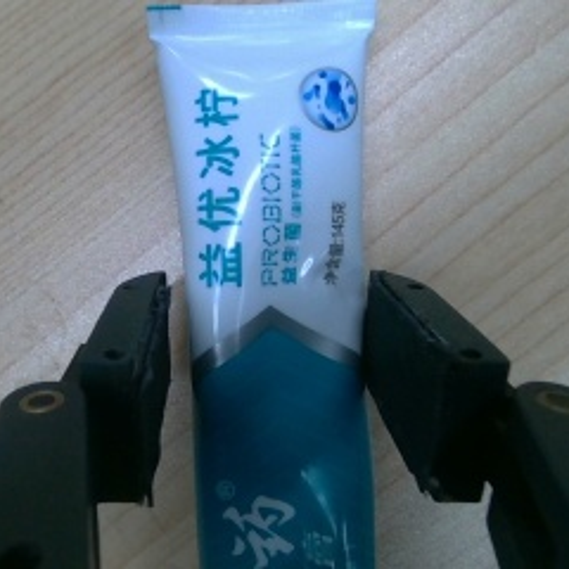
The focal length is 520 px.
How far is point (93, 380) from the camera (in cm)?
7.0
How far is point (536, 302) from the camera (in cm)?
10.8
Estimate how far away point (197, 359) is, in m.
0.087
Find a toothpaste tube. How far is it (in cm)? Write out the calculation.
Location: (259, 62)
Opposite edges: (186, 284), (363, 284)
Span in the image = 363 - 186 = 177 px
True span ≈ 3.0 cm
Distance from the camera = focal length * true span / span in the image = 520 * 3.0 / 177 = 8.8 cm
